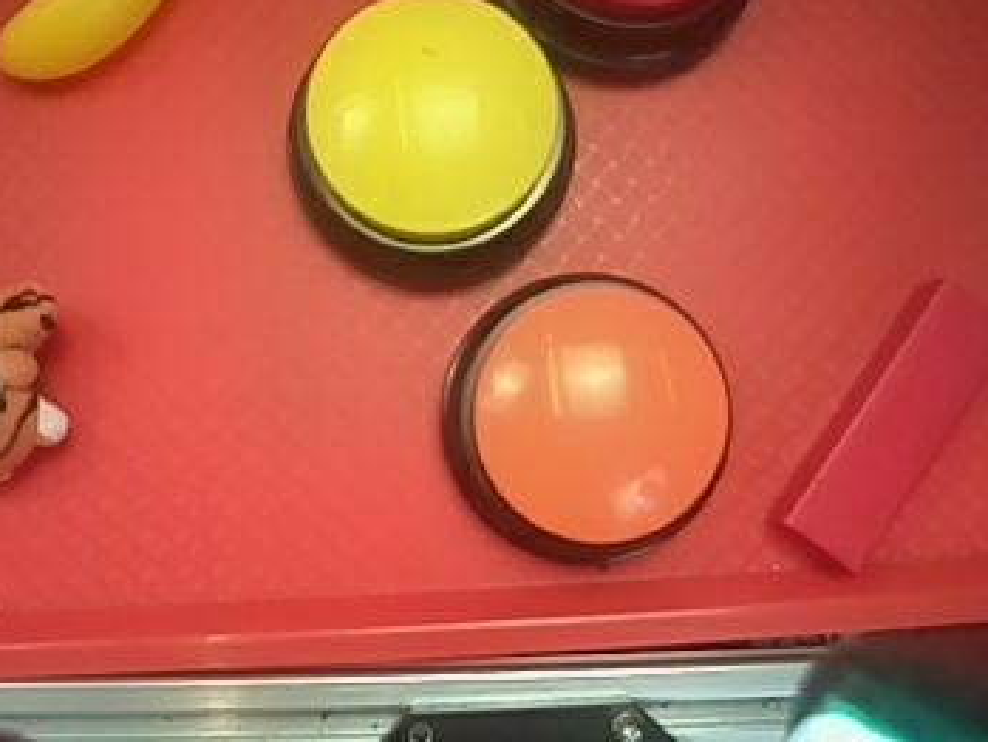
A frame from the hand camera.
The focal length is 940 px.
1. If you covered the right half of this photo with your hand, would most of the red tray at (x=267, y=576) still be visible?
Yes.
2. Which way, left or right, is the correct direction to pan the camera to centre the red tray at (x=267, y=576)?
Left.
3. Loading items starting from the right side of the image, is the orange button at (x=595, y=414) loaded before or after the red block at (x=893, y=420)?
After.
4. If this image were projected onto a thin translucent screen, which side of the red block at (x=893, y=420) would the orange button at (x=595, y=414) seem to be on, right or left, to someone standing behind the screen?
Right.
